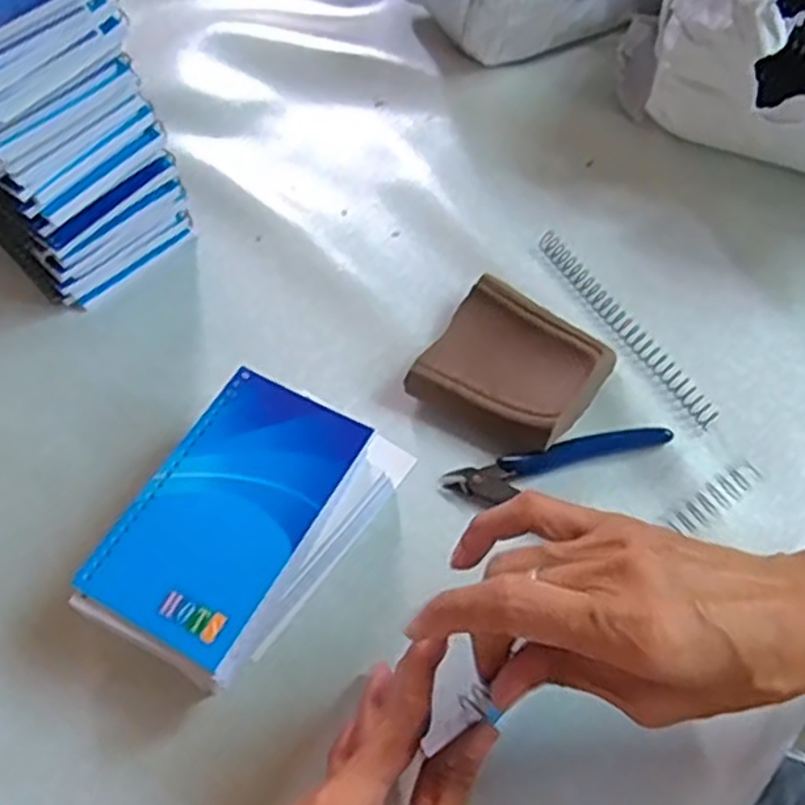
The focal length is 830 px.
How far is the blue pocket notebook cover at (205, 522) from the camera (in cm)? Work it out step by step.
Opposite edges: (297, 391), (136, 635)
Actual span ~ 13.6 cm
Span in pixels = sqrt((297 - 136)**2 + (635 - 391)**2) = 292 px
Distance = focal length * actual span / span in pixels = 830 * 13.6 / 292 = 38.7 cm
